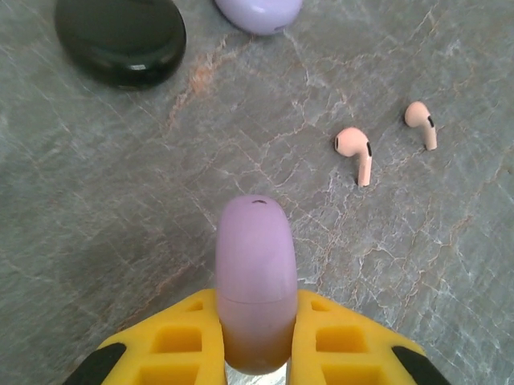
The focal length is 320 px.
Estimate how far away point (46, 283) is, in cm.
11.1
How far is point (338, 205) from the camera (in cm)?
16.7
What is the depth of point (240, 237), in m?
0.076
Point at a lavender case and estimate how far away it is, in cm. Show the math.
Location: (255, 257)
Endpoints: (215, 284), (297, 284)
Apparent size = 297 - 215 = 82 px
Actual size ≈ 1.9 cm
Distance = focal length * actual size / apparent size = 320 * 1.9 / 82 = 7.4 cm
